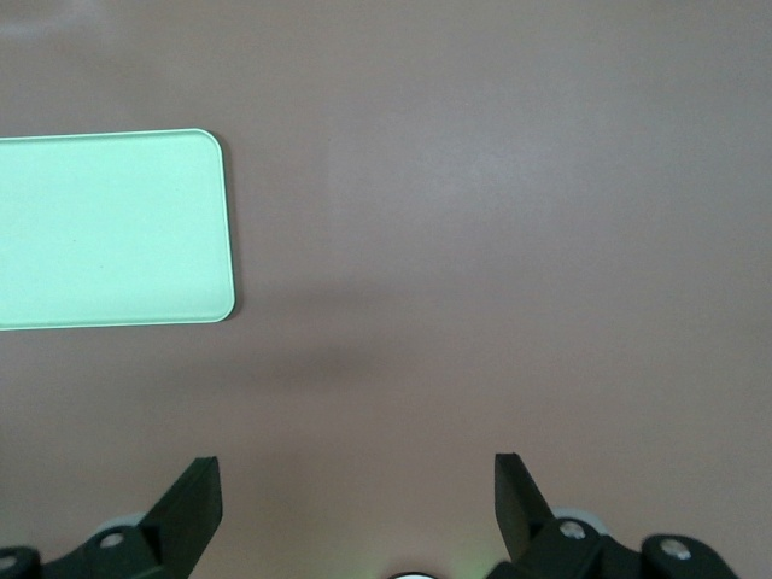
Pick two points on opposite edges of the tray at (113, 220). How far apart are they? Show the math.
Actual size ≈ 26.7 cm
Edge pixels: (110, 134), (117, 325)
Size in the image = √((117 - 110)² + (325 - 134)²) = 191 px
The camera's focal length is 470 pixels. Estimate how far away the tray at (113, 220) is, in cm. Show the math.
Depth = focal length × actual size / size in the image = 470 × 26.7 / 191 = 65.7 cm
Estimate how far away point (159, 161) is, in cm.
63.7
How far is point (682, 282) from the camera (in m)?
0.643
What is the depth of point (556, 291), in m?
0.651
